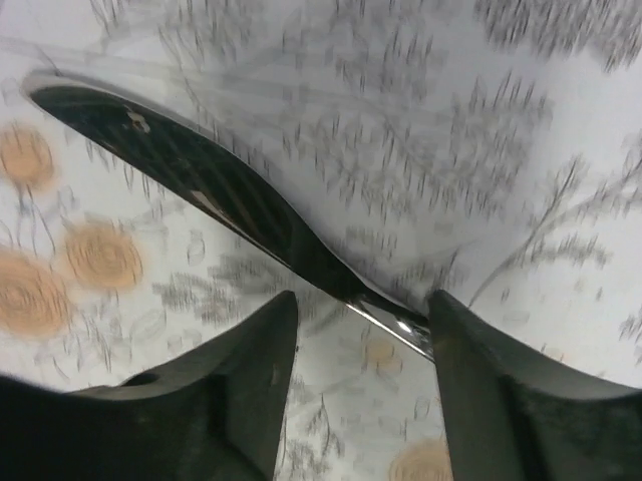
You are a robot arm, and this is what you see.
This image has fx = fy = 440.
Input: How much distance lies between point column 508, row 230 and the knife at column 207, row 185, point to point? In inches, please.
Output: 3.8 inches
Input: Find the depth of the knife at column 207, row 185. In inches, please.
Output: 5.5 inches
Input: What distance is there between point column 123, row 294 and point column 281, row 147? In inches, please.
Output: 3.2 inches
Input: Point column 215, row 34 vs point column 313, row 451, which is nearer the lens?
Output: point column 215, row 34
